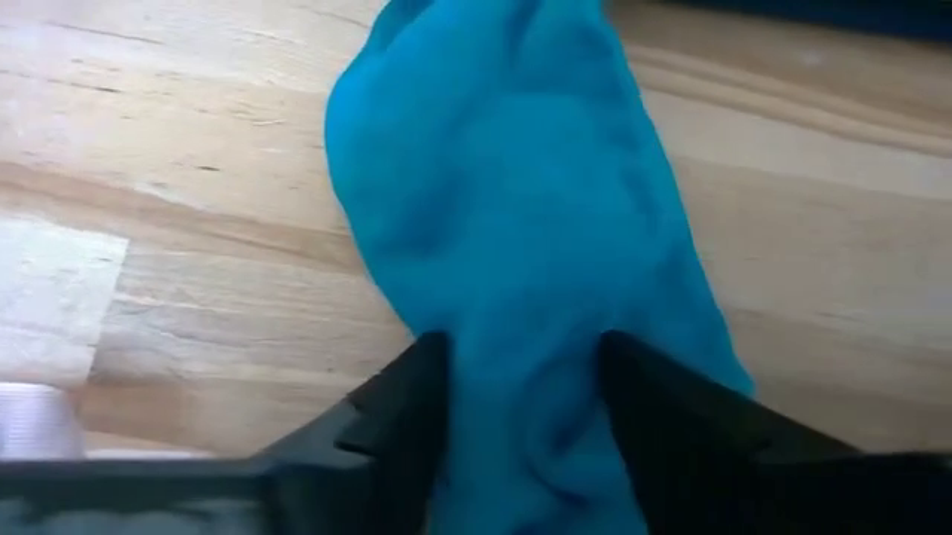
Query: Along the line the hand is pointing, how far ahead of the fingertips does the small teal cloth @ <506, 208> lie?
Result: 11 mm along the approach axis.
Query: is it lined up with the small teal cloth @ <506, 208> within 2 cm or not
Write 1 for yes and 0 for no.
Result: 0
